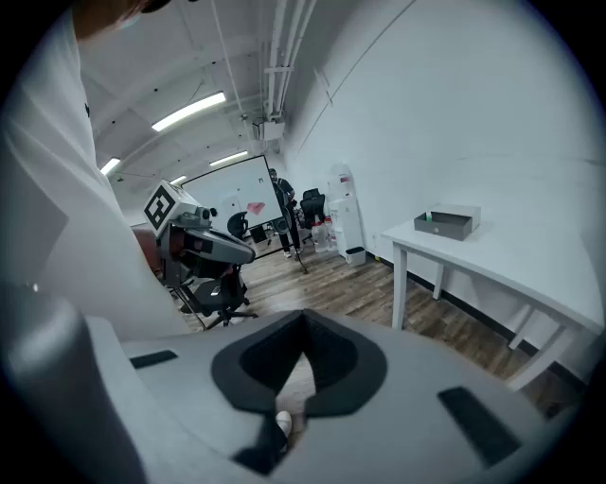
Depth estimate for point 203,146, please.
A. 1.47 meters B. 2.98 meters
B.
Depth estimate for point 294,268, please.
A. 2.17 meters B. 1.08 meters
A.
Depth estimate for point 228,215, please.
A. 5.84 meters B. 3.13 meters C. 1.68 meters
C.
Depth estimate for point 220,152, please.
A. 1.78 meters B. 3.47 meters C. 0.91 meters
B.
